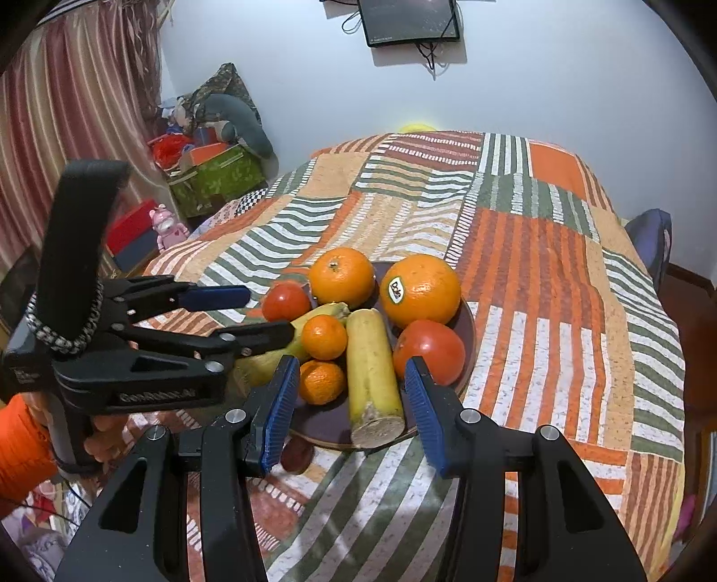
[INFO] viewer distance to pixel x=488, y=271: 26.8cm
[INFO] depth to pixel x=256, y=503: 15.0cm
[INFO] pixel x=379, y=245-to-pixel x=425, y=169 depth gap: 8.1cm
[INFO] viewer distance to pixel x=258, y=148: 138.2cm
[INFO] camera range to pixel x=487, y=494: 4.6cm
